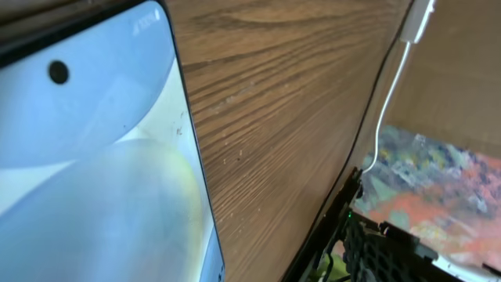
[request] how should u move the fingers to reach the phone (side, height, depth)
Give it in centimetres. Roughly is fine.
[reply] 4 cm left, 2 cm up, 2 cm back
